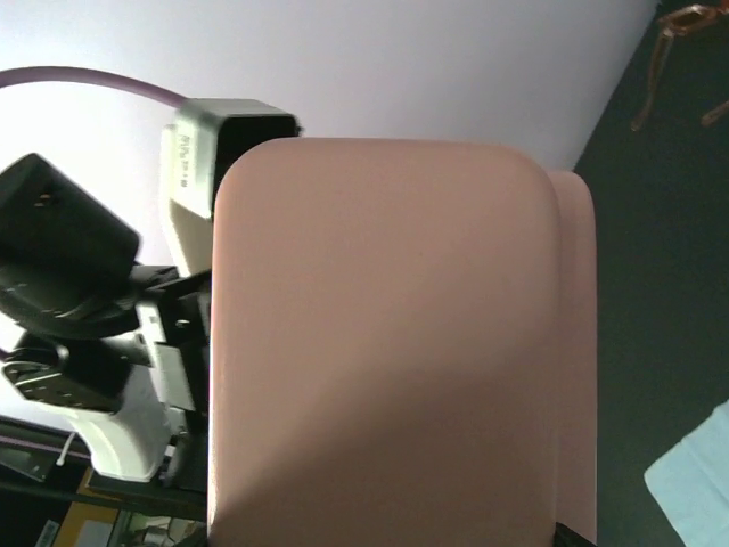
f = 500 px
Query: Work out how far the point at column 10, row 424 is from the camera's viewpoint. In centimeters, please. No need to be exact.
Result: about 72 cm
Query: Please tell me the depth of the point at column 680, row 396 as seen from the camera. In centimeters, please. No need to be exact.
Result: about 46 cm
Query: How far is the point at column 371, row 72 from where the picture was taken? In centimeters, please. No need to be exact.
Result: about 70 cm
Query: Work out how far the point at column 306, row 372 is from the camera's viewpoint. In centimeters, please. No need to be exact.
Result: about 9 cm
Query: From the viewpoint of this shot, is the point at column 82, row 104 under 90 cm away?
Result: yes
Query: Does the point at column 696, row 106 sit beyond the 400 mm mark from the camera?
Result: yes
